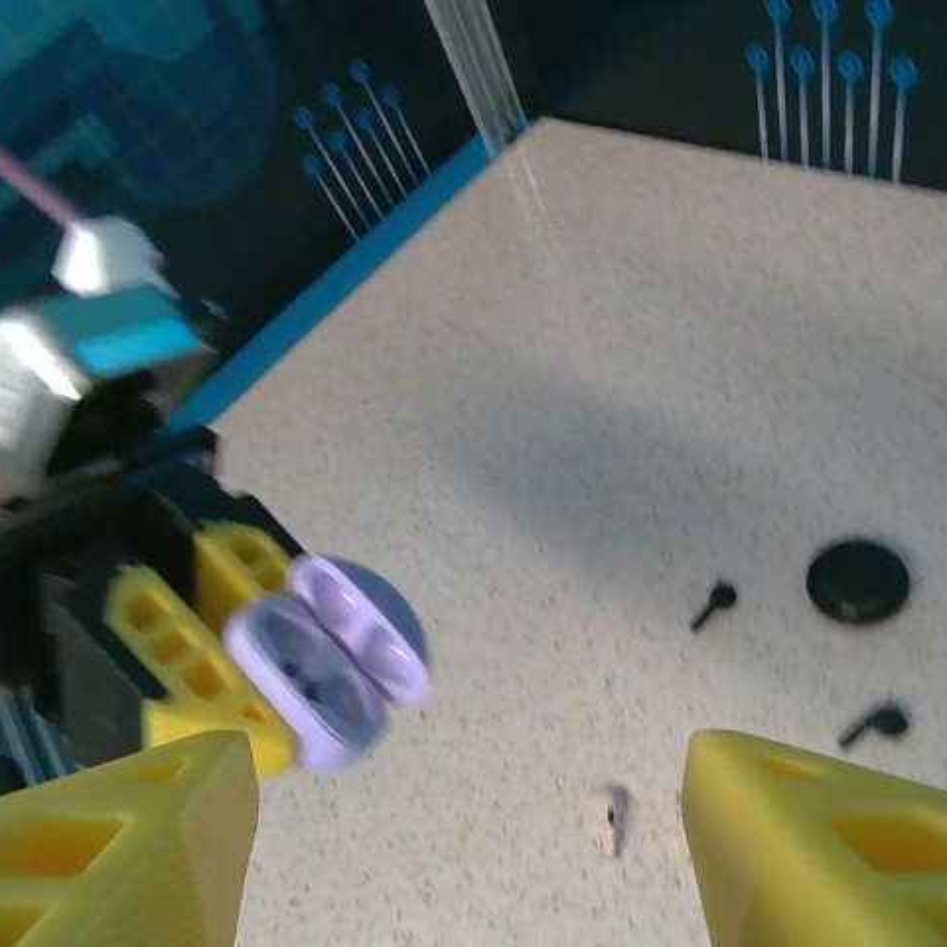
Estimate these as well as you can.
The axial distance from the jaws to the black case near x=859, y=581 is 26.5 cm.
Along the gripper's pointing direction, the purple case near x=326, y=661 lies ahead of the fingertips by 9.3 cm.
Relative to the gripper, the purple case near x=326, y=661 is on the left.
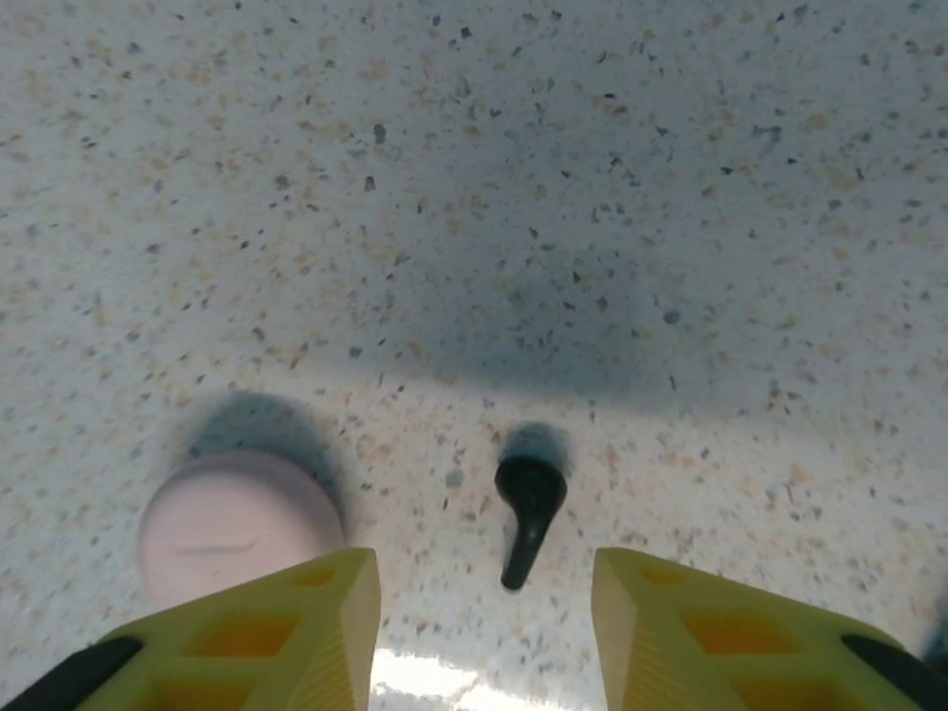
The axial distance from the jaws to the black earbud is 3.1 cm.
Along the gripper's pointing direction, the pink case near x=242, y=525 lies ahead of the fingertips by 3.1 cm.
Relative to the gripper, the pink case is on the left.
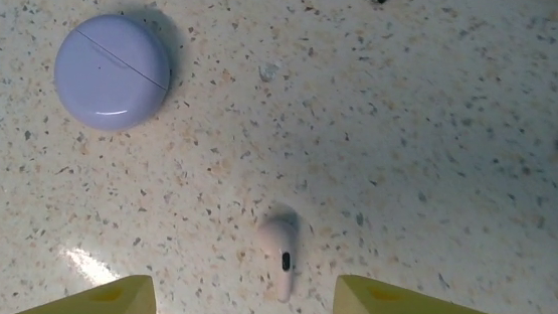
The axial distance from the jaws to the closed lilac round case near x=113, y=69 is 8.9 cm.
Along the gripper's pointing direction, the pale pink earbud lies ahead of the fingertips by 5.5 cm.
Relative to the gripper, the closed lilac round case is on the left.
